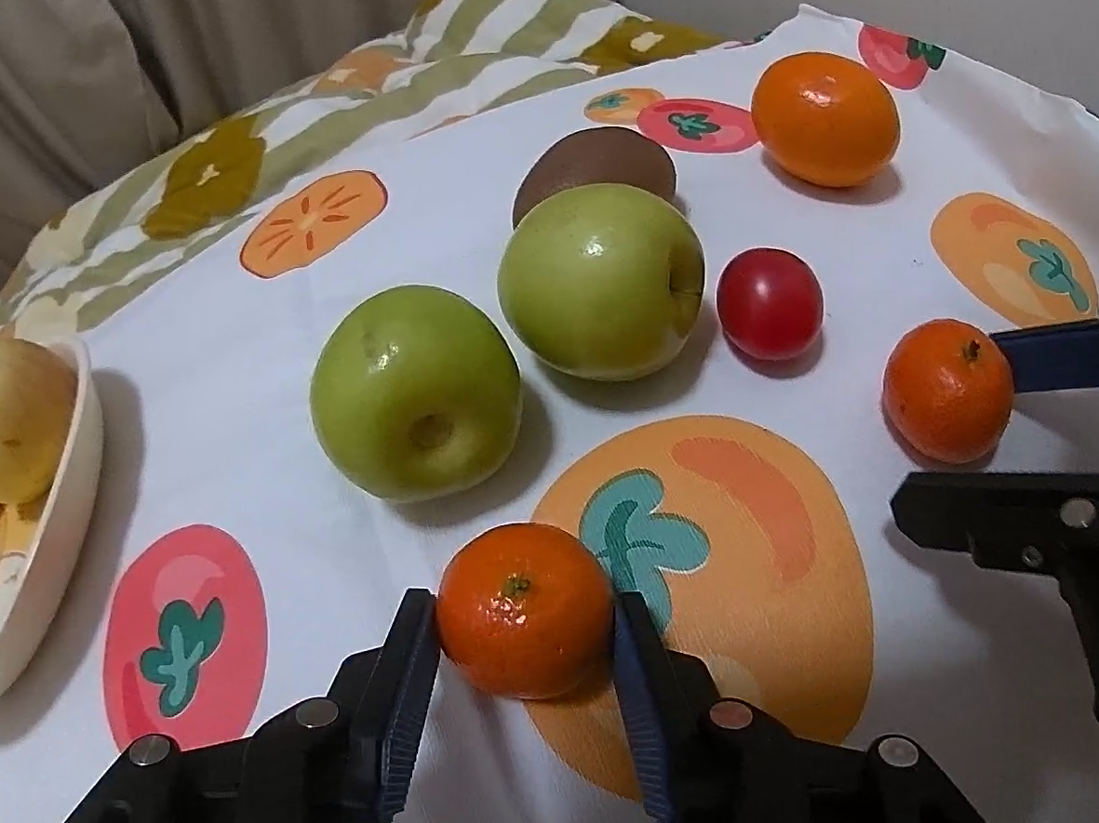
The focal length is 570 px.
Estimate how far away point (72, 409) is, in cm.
18.8
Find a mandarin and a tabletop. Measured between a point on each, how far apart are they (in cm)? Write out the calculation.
Mandarin: pixel (527, 609), depth ≈ 10.4 cm
Tabletop: pixel (950, 126), depth ≈ 19.8 cm
Offset across the image ≈ 30.2 cm
Depth offset = 19.8 − 10.4 = 9.4 cm
Total distance = √(offset across the image² + depth offset²) = √(30.2² + 9.4²) = 31.6 cm
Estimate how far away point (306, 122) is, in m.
0.66
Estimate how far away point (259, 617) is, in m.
0.15
